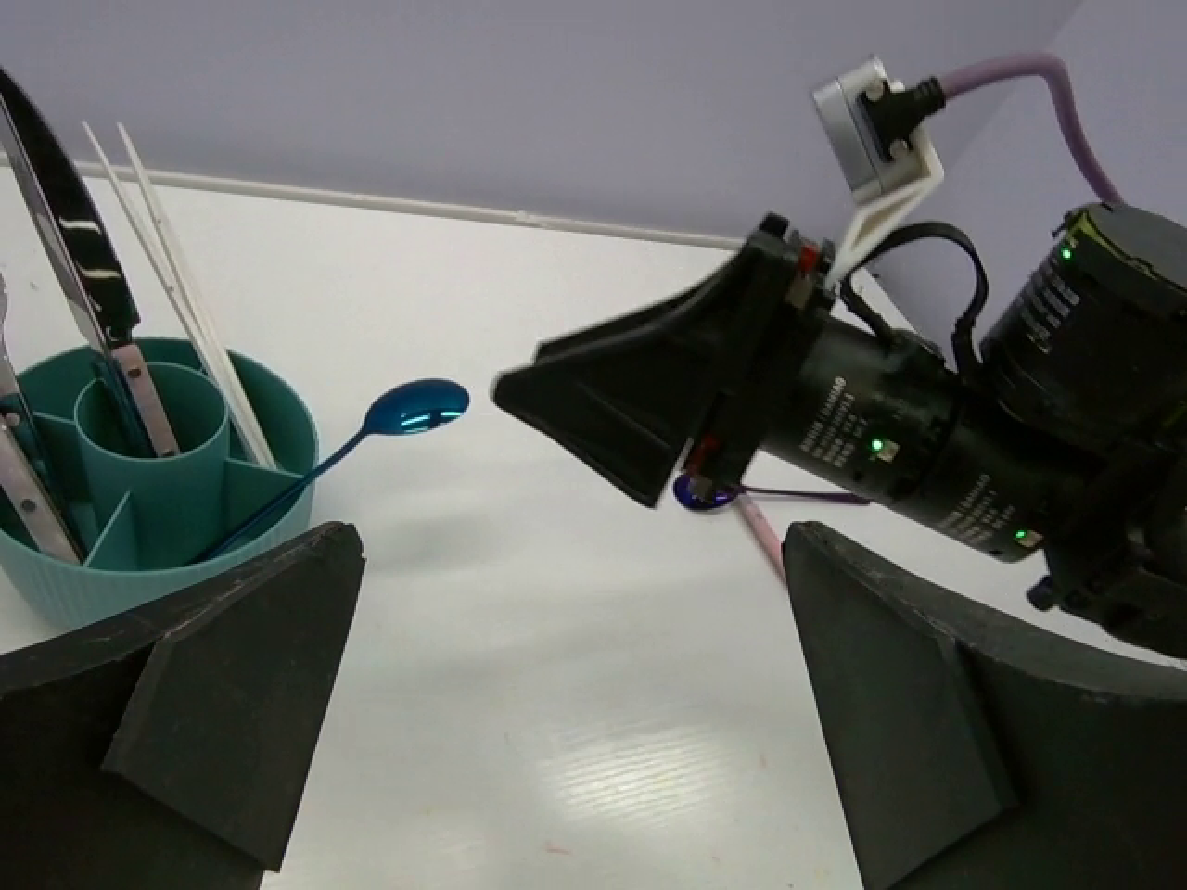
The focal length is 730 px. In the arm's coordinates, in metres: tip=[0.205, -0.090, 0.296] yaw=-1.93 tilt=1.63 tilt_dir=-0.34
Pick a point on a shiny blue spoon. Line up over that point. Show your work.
Shiny blue spoon: at (416, 406)
Going straight down, the gripper lands at: (383, 872)
Offset right in the image ~ -0.036 m (measured parallel to the ground, though from here the point appears right of the landing spot)
Offset up in the image ~ 0.183 m
Image right, in the arm's axes = (cos(yaw), sin(yaw)) = (cos(-1.93), sin(-1.93)) = (-0.352, -0.936)
Image up, in the arm's axes = (-sin(yaw), cos(yaw)) = (0.936, -0.352)
Move = offset right * image right + offset up * image up = -0.036 * (-0.352, -0.936) + 0.183 * (0.936, -0.352) = (0.184, -0.031) m
Target = tip + move = (0.205, -0.090) + (0.184, -0.031) = (0.389, -0.121) m
Length of the move = sqrt(0.184**2 + (-0.031)**2) = 0.187 m
Lined up before moving (within 0.02 m)? 0.187 >= 0.02, so no
